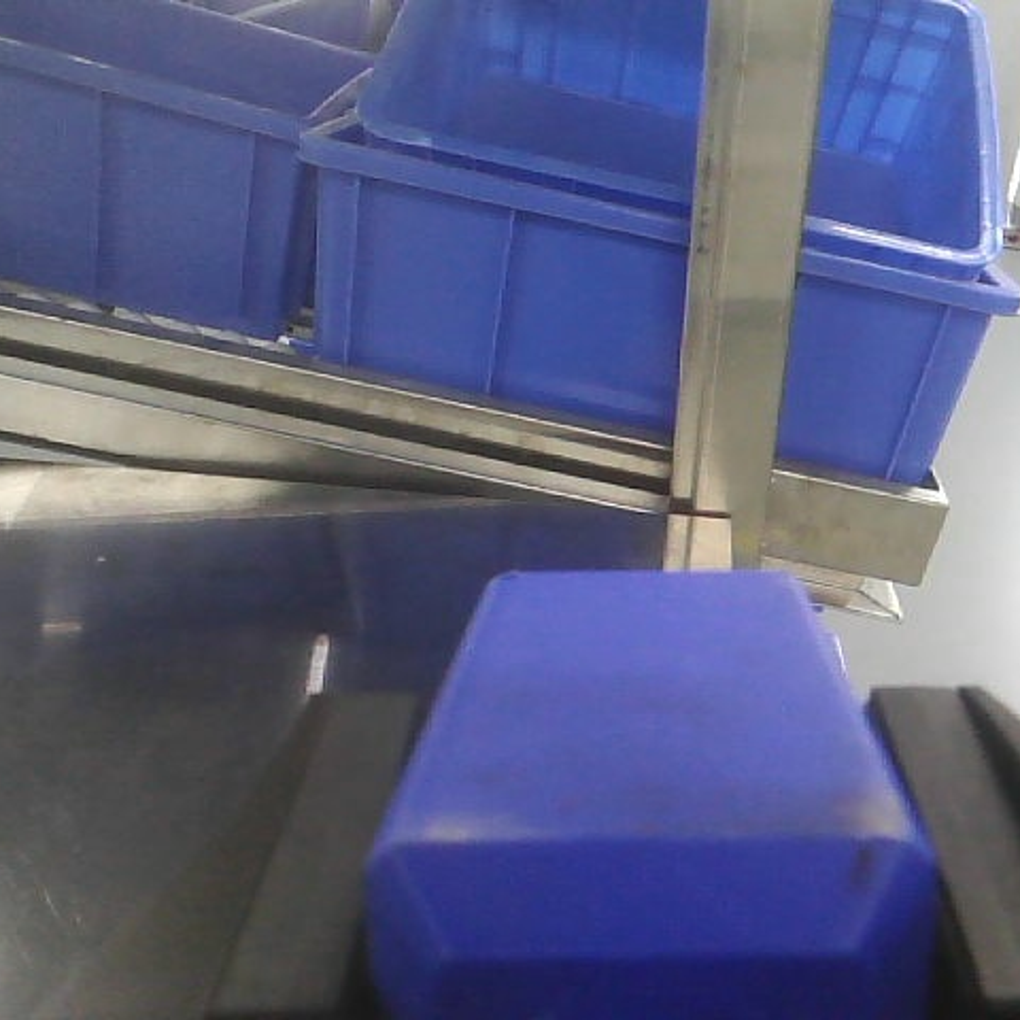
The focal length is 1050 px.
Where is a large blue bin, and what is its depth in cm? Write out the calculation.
Position in the image: (653, 819)
Endpoints: (396, 795), (904, 795)
Size in the image = 904 - 396 = 508 px
Physical size ~ 3.9 cm
Distance from the camera = focal length * physical size / size in the image = 1050 * 3.9 / 508 = 8.1 cm
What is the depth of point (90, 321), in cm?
71.6
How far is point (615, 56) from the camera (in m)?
0.944
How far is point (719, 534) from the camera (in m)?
0.676
